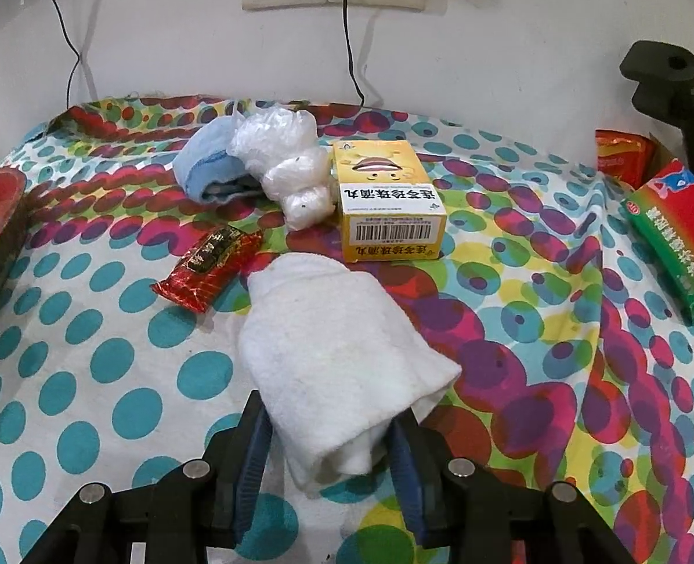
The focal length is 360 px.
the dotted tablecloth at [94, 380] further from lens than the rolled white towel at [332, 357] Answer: yes
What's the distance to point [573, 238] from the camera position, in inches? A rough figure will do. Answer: 8
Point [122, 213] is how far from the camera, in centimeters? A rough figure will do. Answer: 22
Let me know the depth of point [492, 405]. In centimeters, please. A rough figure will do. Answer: 13
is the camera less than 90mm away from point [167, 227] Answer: no
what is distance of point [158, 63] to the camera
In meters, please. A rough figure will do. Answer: 0.32
